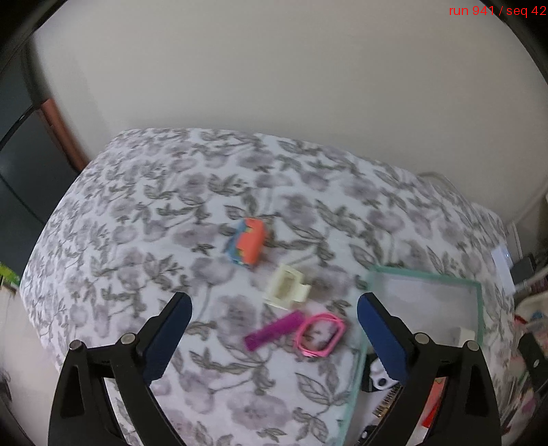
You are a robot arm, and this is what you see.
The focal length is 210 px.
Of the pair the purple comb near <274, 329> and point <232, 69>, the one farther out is point <232, 69>.
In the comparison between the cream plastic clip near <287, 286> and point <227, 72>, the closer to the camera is the cream plastic clip near <287, 286>.
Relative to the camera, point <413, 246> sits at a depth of 12 inches.
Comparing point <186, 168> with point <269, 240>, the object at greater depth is point <186, 168>.
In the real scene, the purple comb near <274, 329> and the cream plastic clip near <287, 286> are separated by 2 inches, point to point.
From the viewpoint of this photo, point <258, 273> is 11 inches away.
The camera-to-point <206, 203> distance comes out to 14 inches.
